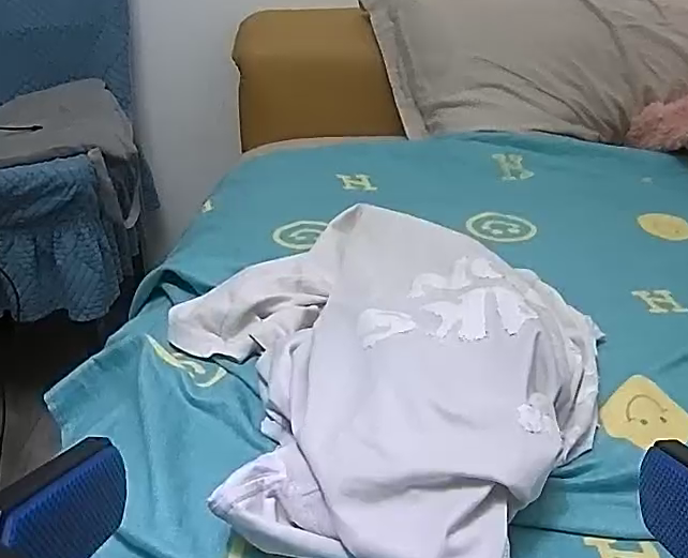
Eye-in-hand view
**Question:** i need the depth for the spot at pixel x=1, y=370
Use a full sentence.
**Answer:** Along the camera's viewing axis, the spot at pixel x=1, y=370 is 1.310 metres out.

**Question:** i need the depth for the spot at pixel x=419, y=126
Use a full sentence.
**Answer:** Along the camera's viewing axis, the spot at pixel x=419, y=126 is 1.154 metres out.

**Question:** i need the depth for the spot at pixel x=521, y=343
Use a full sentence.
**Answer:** Along the camera's viewing axis, the spot at pixel x=521, y=343 is 0.449 metres out.

